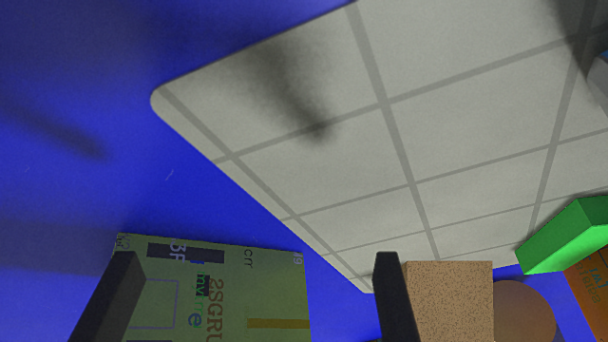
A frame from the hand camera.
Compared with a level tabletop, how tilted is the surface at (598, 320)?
90 degrees
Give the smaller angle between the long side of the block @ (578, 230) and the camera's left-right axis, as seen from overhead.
88 degrees
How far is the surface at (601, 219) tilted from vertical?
1 degree
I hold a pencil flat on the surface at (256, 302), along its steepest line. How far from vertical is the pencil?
0 degrees
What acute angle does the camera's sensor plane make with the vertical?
34 degrees
